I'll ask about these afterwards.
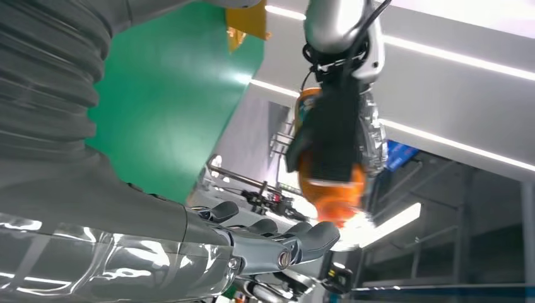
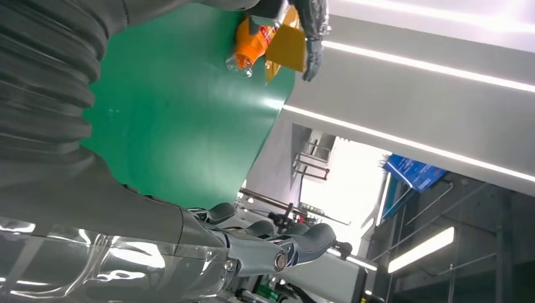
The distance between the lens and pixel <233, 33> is 1.9 ft.
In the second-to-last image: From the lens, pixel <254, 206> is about 6.6 ft away.
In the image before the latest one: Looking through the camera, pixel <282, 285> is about 5.9 ft away.
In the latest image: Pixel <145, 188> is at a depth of 1.6 ft.
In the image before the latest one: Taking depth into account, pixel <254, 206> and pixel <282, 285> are 1.9 ft apart.
